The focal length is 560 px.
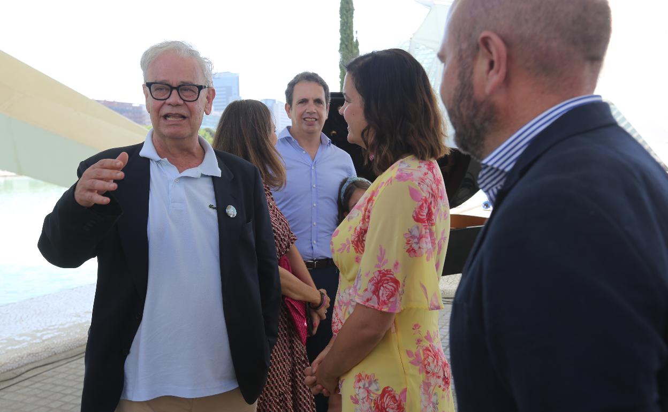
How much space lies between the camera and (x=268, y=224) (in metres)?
2.10

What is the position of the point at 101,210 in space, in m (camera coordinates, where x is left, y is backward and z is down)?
(0.67, -1.61, 0.01)

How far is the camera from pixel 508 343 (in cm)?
72

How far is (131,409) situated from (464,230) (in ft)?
10.0

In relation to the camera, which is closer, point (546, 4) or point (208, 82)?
point (546, 4)

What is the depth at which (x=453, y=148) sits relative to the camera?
173 inches

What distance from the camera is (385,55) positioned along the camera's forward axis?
1.78 meters

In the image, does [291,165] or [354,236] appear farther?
[291,165]

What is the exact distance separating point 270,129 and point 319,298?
852 mm

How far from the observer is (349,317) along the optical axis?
5.34 ft

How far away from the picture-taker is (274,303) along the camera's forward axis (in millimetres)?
2086

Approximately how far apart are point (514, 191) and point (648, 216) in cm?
17

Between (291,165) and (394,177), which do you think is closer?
(394,177)

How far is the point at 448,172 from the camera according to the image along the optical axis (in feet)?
15.0

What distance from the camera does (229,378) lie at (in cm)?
189

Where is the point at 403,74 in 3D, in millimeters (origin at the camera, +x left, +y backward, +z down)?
(-217, -1749, -413)

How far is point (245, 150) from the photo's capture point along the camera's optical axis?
8.73 ft

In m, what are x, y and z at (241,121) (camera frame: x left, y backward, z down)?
(0.44, -2.68, -0.41)

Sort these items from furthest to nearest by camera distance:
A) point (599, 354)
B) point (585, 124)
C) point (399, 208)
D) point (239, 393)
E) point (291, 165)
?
point (291, 165)
point (239, 393)
point (399, 208)
point (585, 124)
point (599, 354)

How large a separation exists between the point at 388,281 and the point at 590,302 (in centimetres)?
90

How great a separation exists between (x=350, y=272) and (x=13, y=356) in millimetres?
3934

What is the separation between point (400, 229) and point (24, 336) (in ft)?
15.2

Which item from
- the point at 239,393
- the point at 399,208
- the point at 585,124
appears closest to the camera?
the point at 585,124
